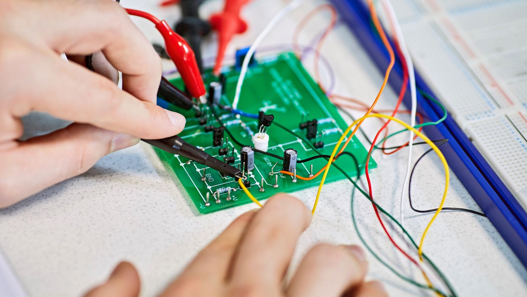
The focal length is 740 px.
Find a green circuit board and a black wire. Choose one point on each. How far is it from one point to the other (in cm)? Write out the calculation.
Green circuit board: at (287, 109), depth ≈ 33.7 cm
Black wire: at (370, 142), depth ≈ 32.9 cm
Gap across the image ≈ 4.0 cm
Depth gap = 33.7 − 32.9 = 0.8 cm
Distance = √(gap across the image² + depth gap²) = √(4.0² + 0.8²) = 4.1 cm
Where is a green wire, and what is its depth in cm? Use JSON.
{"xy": [422, 123], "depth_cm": 32.9}
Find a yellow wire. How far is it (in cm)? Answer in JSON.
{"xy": [420, 135], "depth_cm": 28.9}
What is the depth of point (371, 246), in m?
0.29
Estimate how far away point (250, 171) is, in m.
0.30
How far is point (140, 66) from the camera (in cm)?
28.3
